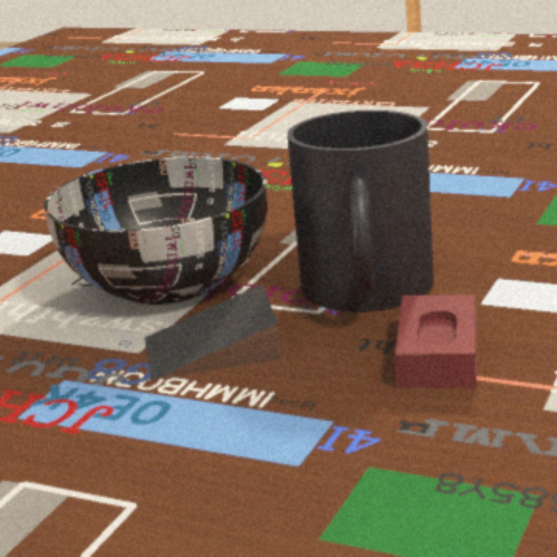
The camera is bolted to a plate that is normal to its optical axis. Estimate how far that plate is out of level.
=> around 67 deg
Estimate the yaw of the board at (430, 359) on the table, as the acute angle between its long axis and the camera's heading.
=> around 11 deg
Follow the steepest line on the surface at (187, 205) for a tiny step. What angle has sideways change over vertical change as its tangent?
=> around 26 deg
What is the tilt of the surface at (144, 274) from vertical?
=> around 23 deg
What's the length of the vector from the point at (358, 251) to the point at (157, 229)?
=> around 11 centimetres
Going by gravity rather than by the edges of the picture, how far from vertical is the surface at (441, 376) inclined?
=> around 0 deg
